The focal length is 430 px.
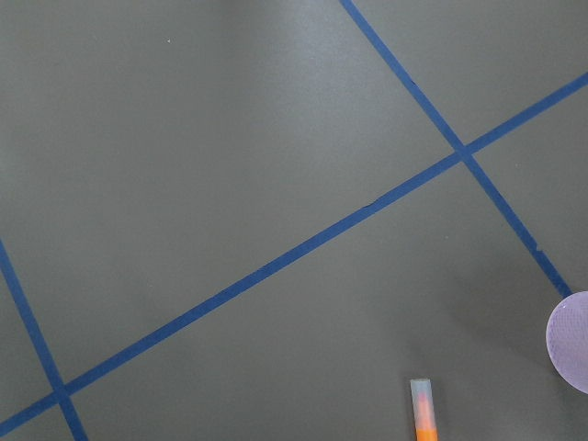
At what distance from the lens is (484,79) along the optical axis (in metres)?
0.40

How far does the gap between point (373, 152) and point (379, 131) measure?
0.84 inches

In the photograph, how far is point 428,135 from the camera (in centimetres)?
38.6

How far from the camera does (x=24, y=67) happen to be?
16.43 inches

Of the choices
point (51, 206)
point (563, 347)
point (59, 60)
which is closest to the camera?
point (563, 347)

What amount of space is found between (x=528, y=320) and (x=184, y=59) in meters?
0.39

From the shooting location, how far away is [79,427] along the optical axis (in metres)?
0.34

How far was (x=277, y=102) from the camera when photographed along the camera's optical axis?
39.9 cm

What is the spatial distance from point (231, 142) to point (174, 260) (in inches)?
4.65

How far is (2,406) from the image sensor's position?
35.1 centimetres

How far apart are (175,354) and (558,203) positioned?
0.35 m

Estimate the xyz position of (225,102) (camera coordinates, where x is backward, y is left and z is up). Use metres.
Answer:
(-0.401, 0.064, 0.113)

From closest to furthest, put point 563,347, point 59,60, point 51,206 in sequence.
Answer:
point 563,347
point 51,206
point 59,60

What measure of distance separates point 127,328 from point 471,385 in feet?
0.94

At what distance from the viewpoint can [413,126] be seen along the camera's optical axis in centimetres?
38.9

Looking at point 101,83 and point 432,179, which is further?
point 101,83

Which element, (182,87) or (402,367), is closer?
(402,367)

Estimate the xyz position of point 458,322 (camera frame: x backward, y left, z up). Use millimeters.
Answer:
(-351, -136, -82)

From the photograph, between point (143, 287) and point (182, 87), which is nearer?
point (143, 287)

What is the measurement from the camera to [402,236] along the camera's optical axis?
0.37 meters

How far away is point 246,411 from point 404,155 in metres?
0.26

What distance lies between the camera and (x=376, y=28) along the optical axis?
1.351ft

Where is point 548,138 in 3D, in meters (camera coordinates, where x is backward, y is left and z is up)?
(-0.382, -0.229, 0.075)
